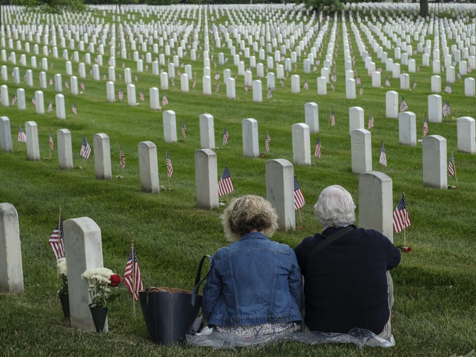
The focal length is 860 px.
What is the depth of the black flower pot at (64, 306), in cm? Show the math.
Edge pixels: (60, 289), (67, 318)
True size ≈ 25.5 cm
Apparent size = √((67 - 60)² + (318 - 289)²) = 30 px
Depth = focal length × true size / apparent size = 860 × 25.5 / 30 = 731.0 cm
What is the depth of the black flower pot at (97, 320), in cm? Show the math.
Edge pixels: (99, 307), (99, 333)
True size ≈ 20.6 cm
Apparent size = 333 - 307 = 26 px
Depth = focal length × true size / apparent size = 860 × 20.6 / 26 = 681.4 cm
